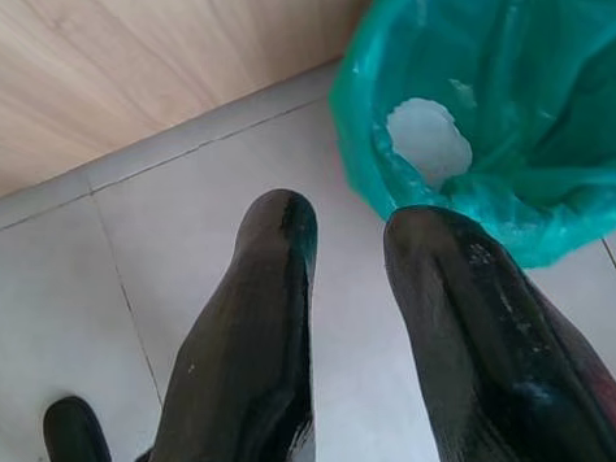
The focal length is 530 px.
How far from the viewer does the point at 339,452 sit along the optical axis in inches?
24.81

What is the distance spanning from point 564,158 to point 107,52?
1.361 feet

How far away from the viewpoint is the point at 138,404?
2.114 feet

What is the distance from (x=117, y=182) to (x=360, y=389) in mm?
401

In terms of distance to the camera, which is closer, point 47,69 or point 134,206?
point 47,69

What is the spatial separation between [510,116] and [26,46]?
442mm

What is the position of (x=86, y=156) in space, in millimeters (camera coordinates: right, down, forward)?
(-273, -92, 624)

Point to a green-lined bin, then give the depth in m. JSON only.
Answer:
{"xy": [523, 86], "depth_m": 0.505}

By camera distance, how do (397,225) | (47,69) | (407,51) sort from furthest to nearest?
1. (407,51)
2. (47,69)
3. (397,225)

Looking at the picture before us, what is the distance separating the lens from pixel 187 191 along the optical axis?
2.176 ft

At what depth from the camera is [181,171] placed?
0.665 metres

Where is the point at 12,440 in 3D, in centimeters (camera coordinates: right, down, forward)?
(-36.8, 26.1, 64.6)

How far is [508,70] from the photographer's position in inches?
19.87

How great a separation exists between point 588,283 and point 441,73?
325 mm

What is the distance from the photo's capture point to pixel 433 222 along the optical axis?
0.275 ft

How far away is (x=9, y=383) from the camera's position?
65.1 cm

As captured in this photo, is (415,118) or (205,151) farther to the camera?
(205,151)

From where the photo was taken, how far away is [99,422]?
0.646 meters
